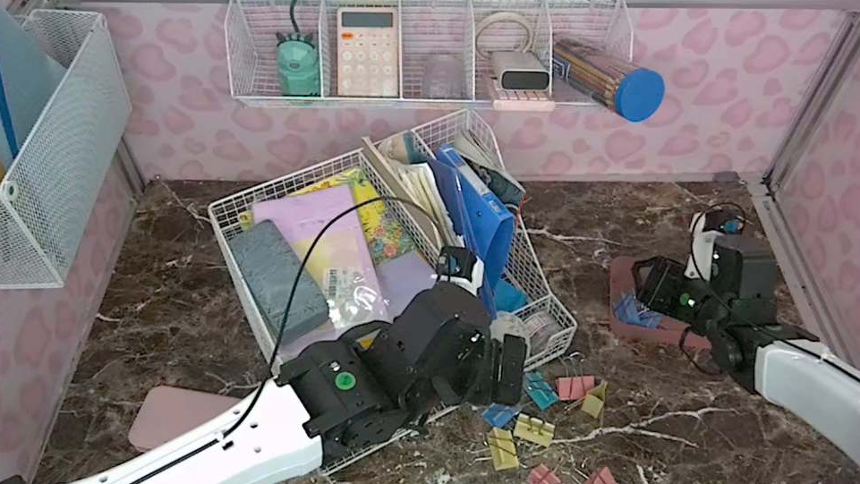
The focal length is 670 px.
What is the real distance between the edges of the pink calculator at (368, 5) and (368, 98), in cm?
13.2
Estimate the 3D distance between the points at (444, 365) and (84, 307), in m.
0.812
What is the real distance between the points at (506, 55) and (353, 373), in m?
0.661
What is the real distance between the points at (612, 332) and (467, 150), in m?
0.357
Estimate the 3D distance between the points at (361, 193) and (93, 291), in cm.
53.6
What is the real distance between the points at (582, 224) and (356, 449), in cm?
75.6
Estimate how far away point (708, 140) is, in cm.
121.4
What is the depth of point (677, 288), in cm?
82.9
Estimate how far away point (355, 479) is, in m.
0.885
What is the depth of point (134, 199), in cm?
126.7
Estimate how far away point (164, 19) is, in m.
1.025
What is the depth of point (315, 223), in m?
0.874
